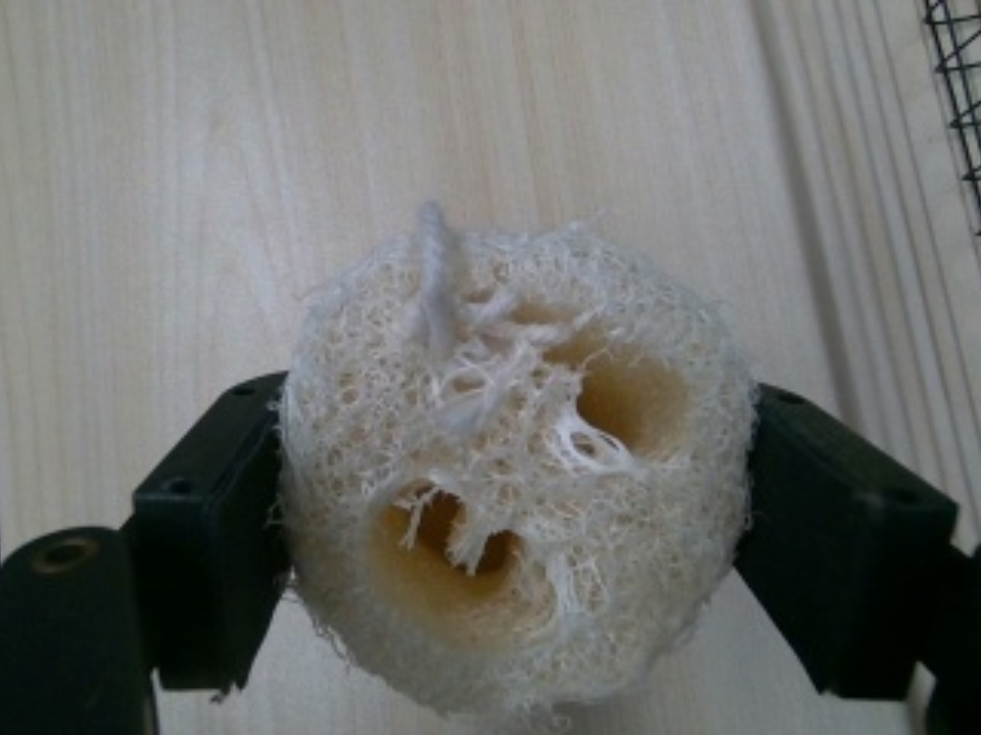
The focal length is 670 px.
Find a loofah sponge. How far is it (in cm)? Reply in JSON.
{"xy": [516, 405], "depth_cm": 7.6}
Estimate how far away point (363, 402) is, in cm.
7.7
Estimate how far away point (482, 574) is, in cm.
8.1
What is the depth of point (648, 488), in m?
0.08
